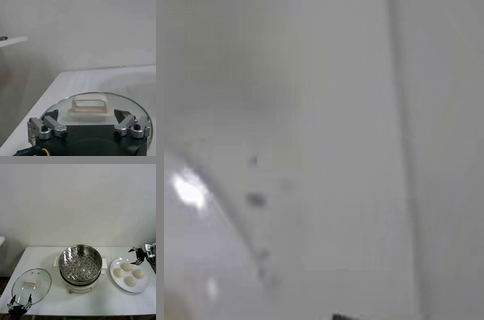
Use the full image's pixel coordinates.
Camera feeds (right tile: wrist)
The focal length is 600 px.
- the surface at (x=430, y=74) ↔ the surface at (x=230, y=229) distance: 23.2 centimeters
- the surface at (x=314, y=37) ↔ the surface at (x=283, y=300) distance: 20.2 centimeters
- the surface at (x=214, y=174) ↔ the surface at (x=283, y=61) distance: 10.9 centimeters
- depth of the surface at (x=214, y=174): 39.6 centimeters
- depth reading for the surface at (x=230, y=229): 38.9 centimeters
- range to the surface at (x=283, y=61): 45.3 centimeters
